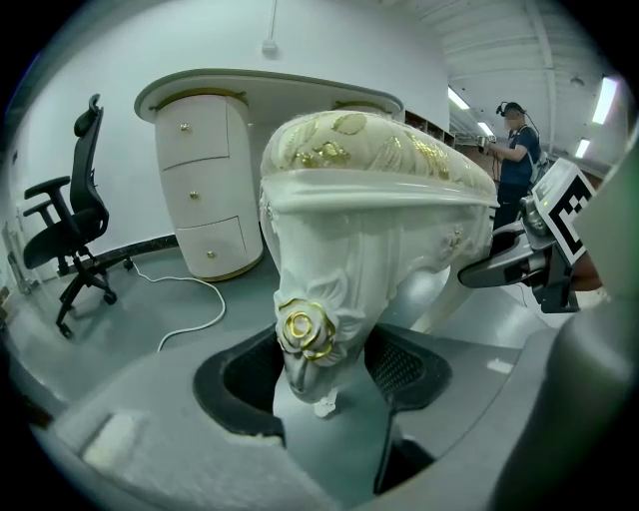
(1) Estimate the distance between the camera and point (209, 181).
Options: 141.6 cm | 41.1 cm | 76.3 cm | 22.1 cm
Solution: 41.1 cm
(2) Along the viewing direction, how far away is point (201, 349)?
Options: 10.7 cm | 31.7 cm | 18.4 cm
Solution: 31.7 cm
(3) From the camera's point of view, which is nearer: point (252, 300) or point (232, 261)?
Options: point (252, 300) | point (232, 261)
Solution: point (252, 300)
(4) Point (204, 133) — depth?
Options: 13.2 cm | 32.9 cm | 20.8 cm
Solution: 32.9 cm
(5) Point (237, 296): more than 30 cm from the lens or not?
Options: Yes | No
Solution: Yes
(6) What depth does the camera see point (206, 168) at?
Options: 71.2 cm | 38.6 cm | 11.3 cm | 20.9 cm
Solution: 38.6 cm
